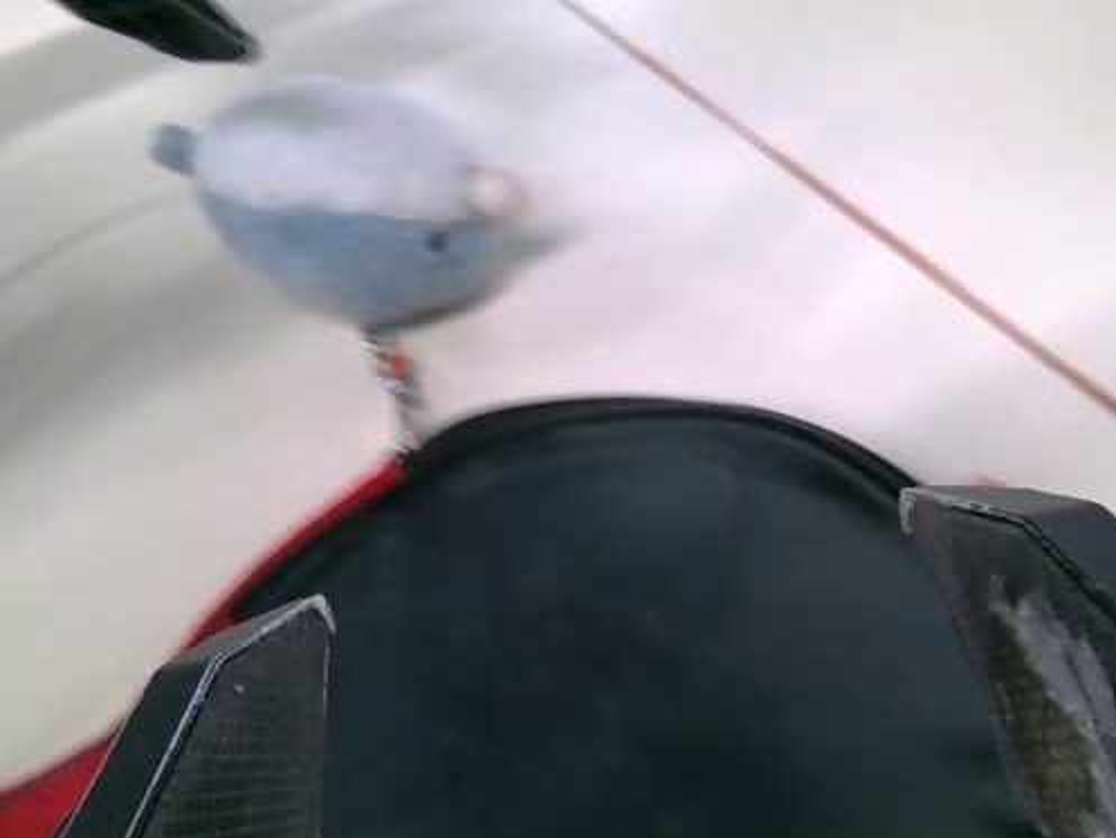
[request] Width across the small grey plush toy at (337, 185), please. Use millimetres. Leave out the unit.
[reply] 89
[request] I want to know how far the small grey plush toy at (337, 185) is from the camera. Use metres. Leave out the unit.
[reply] 0.25
